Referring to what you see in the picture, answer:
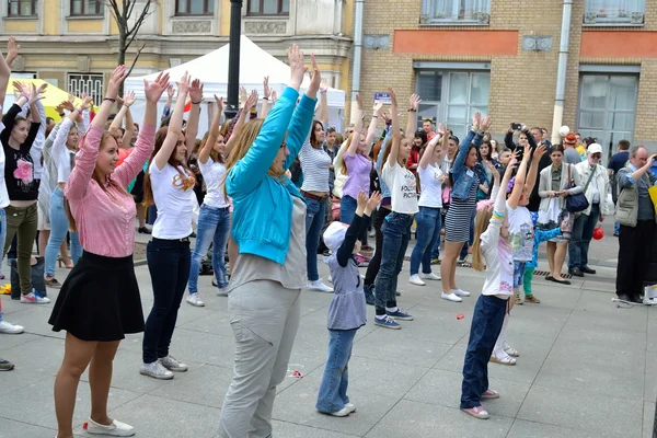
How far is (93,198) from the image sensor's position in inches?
178

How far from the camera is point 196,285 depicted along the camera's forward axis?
8.22 m

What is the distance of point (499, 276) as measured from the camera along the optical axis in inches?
221

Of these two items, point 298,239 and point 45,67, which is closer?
point 298,239

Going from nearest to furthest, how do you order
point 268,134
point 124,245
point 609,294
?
1. point 268,134
2. point 124,245
3. point 609,294

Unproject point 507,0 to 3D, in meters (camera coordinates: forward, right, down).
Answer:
(20.19, 4.65, -5.68)

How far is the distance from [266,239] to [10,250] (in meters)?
5.61

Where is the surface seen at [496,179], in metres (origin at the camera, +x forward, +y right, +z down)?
(7.05, 1.53, -0.36)

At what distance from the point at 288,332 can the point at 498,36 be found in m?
17.8

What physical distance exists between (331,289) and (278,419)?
4.14 meters

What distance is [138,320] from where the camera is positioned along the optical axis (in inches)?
183

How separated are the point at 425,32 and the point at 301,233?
17.9 metres

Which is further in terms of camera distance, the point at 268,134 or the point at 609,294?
the point at 609,294

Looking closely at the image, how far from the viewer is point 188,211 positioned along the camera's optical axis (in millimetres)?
6121

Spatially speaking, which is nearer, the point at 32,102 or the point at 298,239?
the point at 298,239

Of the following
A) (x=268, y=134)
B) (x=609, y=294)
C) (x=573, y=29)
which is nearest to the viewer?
(x=268, y=134)

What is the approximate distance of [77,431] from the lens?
4.73 meters

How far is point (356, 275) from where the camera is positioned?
5.37 meters

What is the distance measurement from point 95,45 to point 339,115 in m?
10.6

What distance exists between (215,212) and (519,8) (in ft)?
47.4

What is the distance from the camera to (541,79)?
20.1 meters

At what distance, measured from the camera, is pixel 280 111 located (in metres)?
3.83

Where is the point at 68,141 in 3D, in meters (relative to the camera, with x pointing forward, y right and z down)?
(8.74, -2.93, -0.87)
